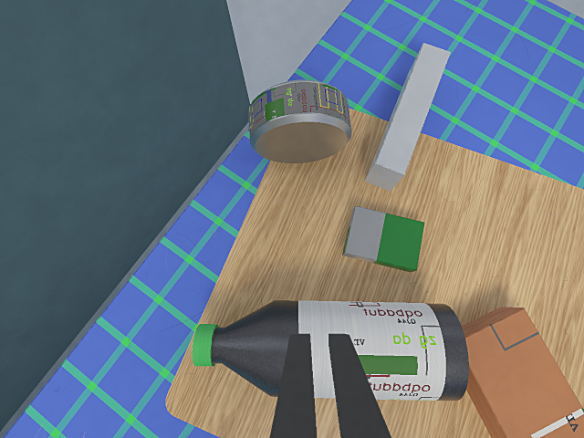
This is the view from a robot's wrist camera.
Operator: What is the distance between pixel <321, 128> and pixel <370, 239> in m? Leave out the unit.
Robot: 0.103
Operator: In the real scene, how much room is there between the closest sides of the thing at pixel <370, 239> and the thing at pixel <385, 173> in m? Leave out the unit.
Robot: 0.027
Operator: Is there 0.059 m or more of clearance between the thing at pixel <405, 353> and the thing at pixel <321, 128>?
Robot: Yes.
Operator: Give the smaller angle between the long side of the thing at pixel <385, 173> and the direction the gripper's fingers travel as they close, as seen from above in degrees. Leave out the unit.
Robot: 66
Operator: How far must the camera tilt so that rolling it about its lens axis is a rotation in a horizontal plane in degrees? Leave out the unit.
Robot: 13
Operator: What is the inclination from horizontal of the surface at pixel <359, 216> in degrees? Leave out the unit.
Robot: 0
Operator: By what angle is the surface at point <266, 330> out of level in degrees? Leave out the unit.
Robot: 37
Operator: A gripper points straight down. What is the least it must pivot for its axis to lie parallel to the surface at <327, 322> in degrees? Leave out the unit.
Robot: 54
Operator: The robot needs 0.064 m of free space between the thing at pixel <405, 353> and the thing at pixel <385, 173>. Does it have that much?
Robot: Yes.
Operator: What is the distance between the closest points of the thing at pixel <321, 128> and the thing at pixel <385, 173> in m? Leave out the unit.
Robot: 0.026
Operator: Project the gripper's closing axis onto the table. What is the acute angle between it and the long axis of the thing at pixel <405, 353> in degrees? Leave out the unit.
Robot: 1
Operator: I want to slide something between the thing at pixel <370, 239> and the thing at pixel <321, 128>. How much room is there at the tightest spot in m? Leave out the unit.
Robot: 0.050
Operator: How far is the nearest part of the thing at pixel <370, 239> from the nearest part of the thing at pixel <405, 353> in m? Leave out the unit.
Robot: 0.029
